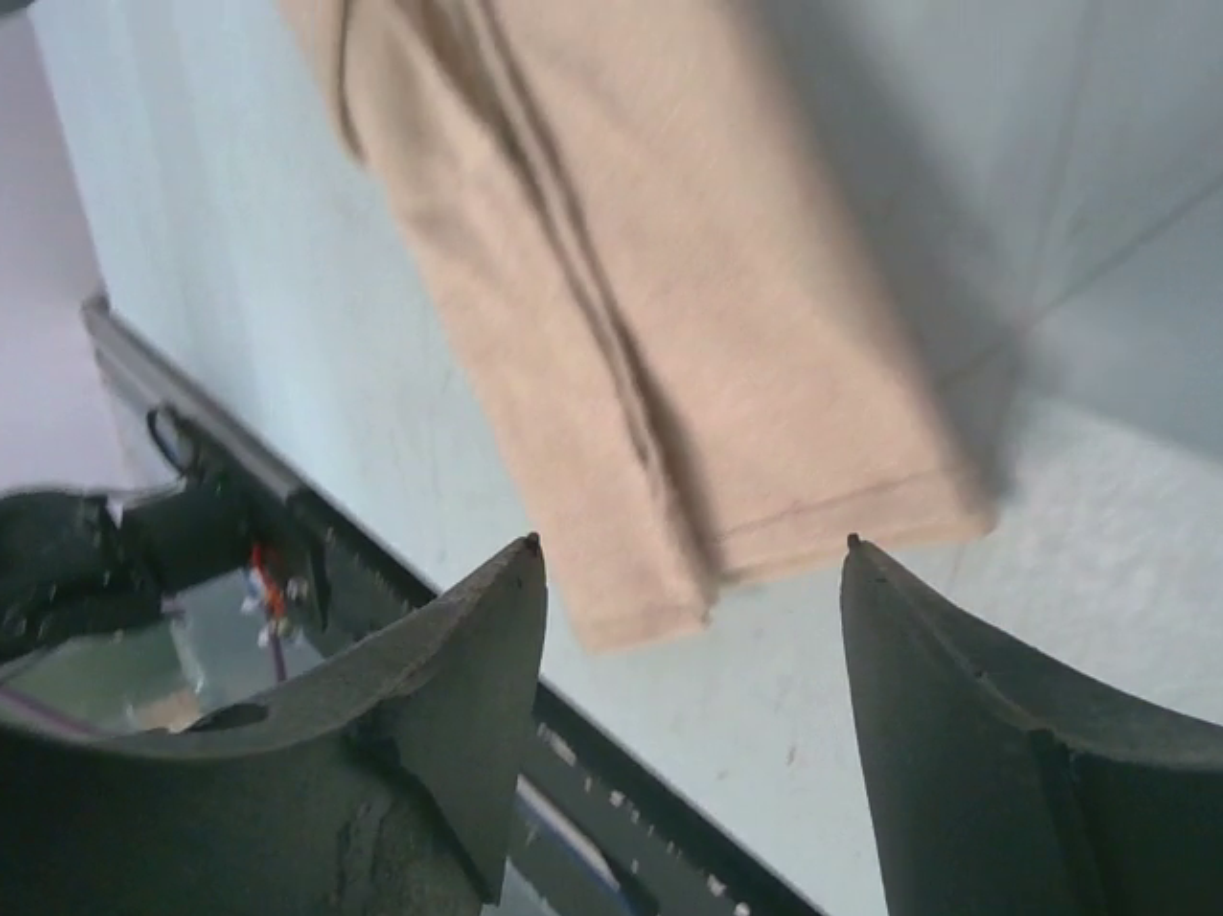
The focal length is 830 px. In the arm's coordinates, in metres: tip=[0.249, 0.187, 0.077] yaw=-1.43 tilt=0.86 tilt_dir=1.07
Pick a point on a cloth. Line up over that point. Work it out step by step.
Cloth: at (577, 135)
Where the gripper would land: (863, 461)
Error right in the picture ≈ -0.102 m
Error up in the picture ≈ 0.066 m
Picture right, in the arm's axes = (cos(yaw), sin(yaw)) = (cos(-1.43), sin(-1.43)) = (0.140, -0.990)
Picture up, in the arm's axes = (-sin(yaw), cos(yaw)) = (0.990, 0.140)
Move = error right × picture right + error up × picture up = -0.102 × (0.140, -0.990) + 0.066 × (0.990, 0.140) = (0.051, 0.110) m
Goal = tip + move = (0.249, 0.187) + (0.051, 0.110) = (0.300, 0.297) m
Distance to move = √(0.051² + 0.110²) = 0.121 m
Lined up already (within 0.02 m)? 0.121 ≥ 0.02, so no
